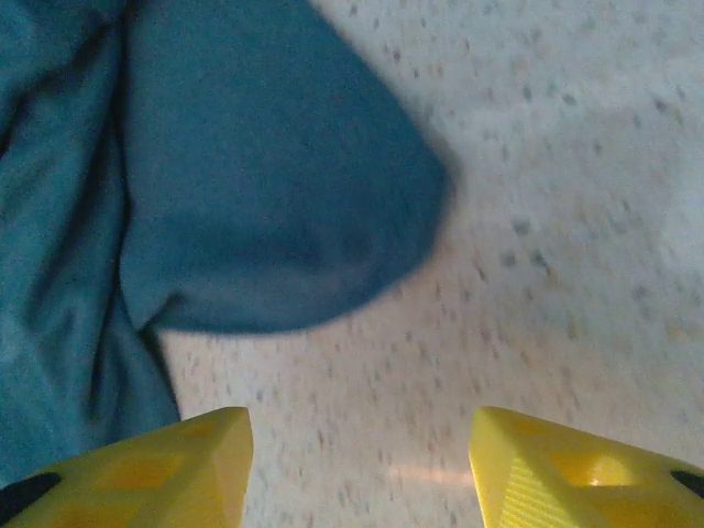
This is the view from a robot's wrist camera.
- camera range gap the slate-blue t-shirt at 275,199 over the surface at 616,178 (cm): 4
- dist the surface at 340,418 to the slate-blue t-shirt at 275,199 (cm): 7
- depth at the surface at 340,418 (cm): 14
